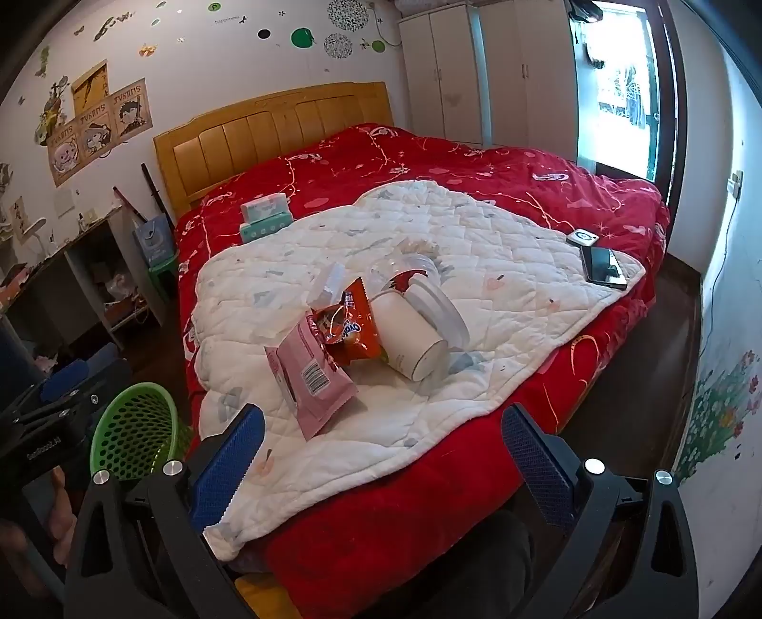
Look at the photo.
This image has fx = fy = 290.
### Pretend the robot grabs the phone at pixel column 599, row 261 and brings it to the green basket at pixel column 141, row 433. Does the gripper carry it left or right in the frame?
left

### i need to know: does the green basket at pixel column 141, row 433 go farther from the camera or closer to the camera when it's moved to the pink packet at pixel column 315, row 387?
closer

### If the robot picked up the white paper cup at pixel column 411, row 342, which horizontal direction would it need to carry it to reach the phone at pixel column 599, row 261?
right

